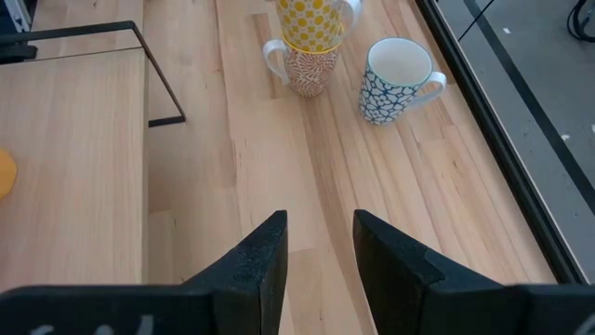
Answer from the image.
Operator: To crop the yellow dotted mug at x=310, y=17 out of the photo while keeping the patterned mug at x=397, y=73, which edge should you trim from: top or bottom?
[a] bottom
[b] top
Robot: [b] top
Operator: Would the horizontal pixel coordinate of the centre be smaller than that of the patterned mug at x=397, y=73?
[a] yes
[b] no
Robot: [a] yes
